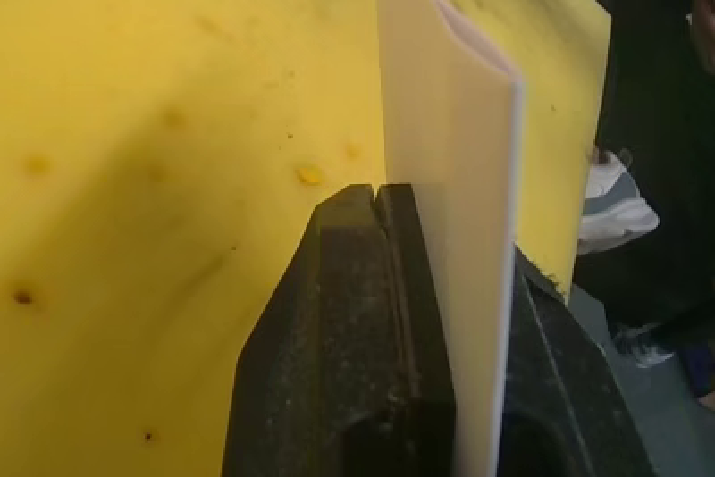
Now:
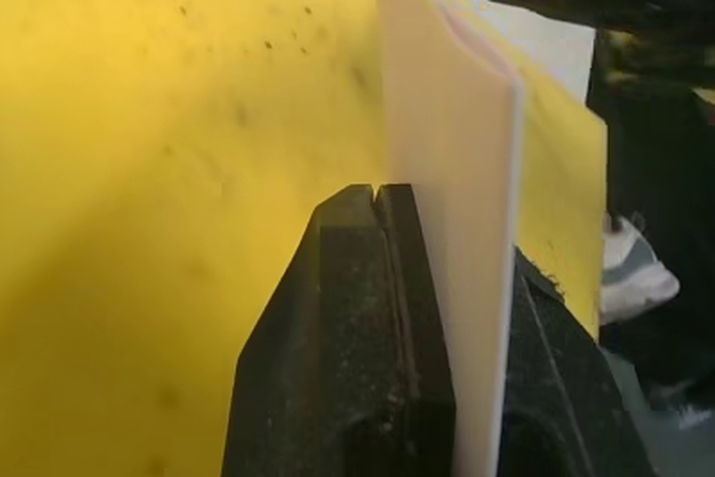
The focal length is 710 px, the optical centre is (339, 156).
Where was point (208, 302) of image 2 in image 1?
[216, 48]
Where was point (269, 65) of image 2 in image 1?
out of view
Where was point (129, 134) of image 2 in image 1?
out of view
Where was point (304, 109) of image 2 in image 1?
out of view
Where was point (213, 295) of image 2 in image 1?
[221, 44]
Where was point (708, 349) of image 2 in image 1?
[678, 294]
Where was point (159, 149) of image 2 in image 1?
out of view
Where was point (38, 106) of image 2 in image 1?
out of view
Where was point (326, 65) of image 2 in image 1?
out of view
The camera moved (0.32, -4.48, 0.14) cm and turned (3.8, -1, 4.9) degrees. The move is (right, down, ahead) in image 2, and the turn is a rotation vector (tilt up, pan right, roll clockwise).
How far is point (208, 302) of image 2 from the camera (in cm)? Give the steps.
In image 1: (216, 48)
Lens distortion: small
Corrected for the turn = (216, 48) rotated by (-3.8, 1, -4.9) degrees = (223, 106)
Parallax in y = 106 - 302 = -196 px
Pixels from centre = 106 - 156 = -50 px
Depth = (focal length * move down - pixels from centre * move ahead) / parallax = (710 * (-4.48) - (-50) * 0.14) / (-196) = (-3180.8 - (-7)) / (-196) = -3173.8 / (-196) = 16.2 cm
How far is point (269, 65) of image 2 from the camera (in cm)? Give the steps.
In image 1: out of view, so can't triangulate
Depth by eye ≈ 23.6 cm
